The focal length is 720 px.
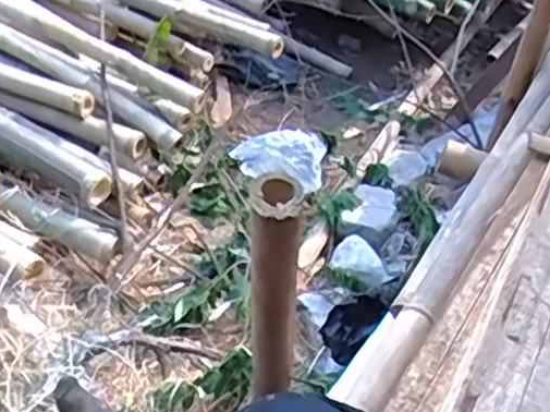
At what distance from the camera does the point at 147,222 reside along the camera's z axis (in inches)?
67.95

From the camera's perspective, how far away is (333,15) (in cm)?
219.1

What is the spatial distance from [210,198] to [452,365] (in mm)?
1131

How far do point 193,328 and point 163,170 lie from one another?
19.95 inches

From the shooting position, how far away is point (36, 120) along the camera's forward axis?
1730 mm

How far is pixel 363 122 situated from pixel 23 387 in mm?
1283

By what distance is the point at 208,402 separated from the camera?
1304 millimetres

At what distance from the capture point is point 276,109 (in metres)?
2.070

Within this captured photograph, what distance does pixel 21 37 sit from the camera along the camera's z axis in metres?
1.839

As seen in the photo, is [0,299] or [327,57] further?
[327,57]

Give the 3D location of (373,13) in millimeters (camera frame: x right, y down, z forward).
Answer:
(289, -567, 2139)

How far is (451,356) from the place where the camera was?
72.0 centimetres

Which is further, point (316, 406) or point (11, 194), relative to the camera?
point (11, 194)

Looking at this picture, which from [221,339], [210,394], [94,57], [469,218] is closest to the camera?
[469,218]

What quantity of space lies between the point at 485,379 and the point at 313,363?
0.942 metres

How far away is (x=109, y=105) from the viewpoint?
1746 mm

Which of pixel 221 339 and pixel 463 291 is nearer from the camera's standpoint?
pixel 463 291

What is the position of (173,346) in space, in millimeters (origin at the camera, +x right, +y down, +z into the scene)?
(-191, 264, 1346)

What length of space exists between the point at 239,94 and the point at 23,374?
114.5cm

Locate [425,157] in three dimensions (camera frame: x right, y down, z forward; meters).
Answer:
(0.418, -0.135, 2.008)

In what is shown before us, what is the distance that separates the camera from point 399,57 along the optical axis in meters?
2.306

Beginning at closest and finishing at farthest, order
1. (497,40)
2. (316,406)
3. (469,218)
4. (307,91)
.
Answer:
1. (316,406)
2. (469,218)
3. (307,91)
4. (497,40)

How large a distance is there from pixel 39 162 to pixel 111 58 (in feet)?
1.043
